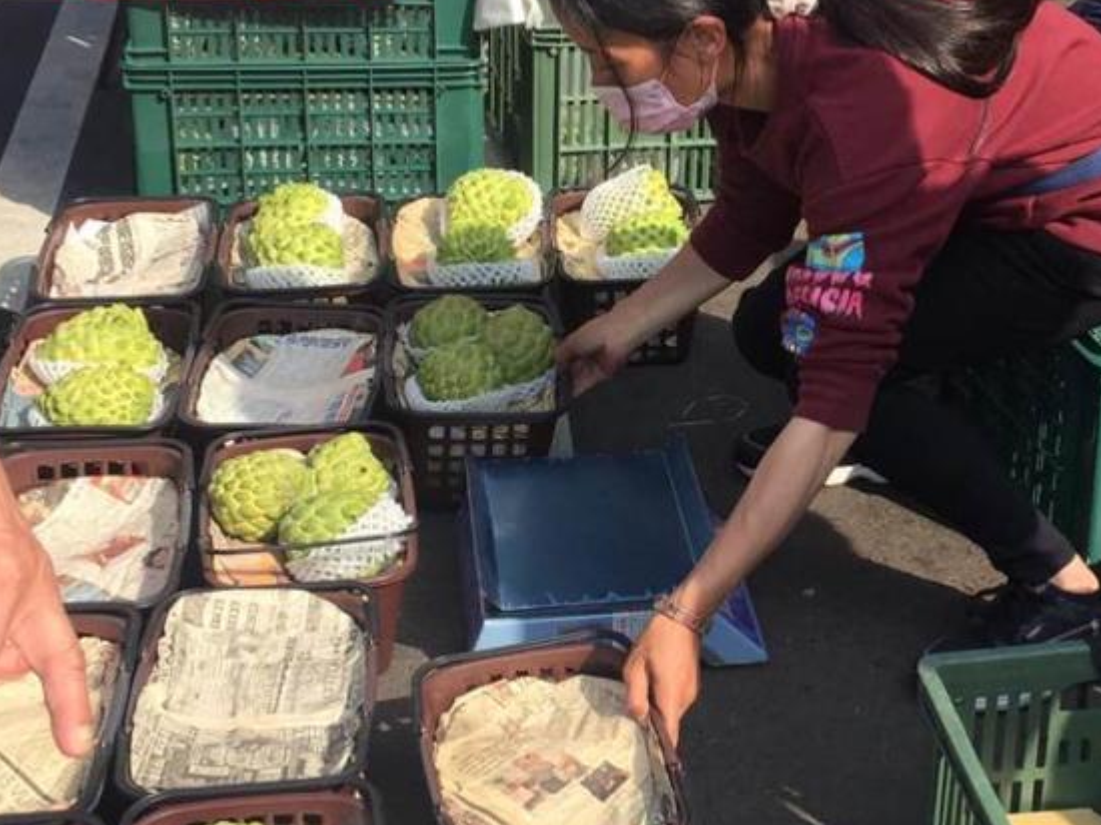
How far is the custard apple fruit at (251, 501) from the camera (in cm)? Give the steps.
Edges: (206, 491), (304, 491)
True size ≈ 14.7 cm
Size in pixels = 304 - 206 = 98 px
Focal length ≈ 2250 px
Distance from the camera = focal length × true size / size in pixels = 2250 × 14.7 / 98 = 337.5 cm
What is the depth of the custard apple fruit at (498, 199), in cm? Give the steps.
Edges: (444, 200), (542, 200)
True size ≈ 18.2 cm
Size in pixels = 542 - 444 = 98 px
Distance from the camera = focal length × true size / size in pixels = 2250 × 18.2 / 98 = 417.9 cm
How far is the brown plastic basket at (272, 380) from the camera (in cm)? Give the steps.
Edges: (188, 372), (384, 363)
True size ≈ 34.5 cm
Size in pixels = √((384 - 188)² + (372 - 363)²) = 196 px
Distance from the camera = focal length × true size / size in pixels = 2250 × 34.5 / 196 = 396.0 cm
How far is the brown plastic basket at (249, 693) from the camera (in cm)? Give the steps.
Edges: (131, 693), (376, 693)
True size ≈ 32.1 cm
Size in pixels = 376 - 131 = 245 px
Distance from the camera = focal length × true size / size in pixels = 2250 × 32.1 / 245 = 294.8 cm
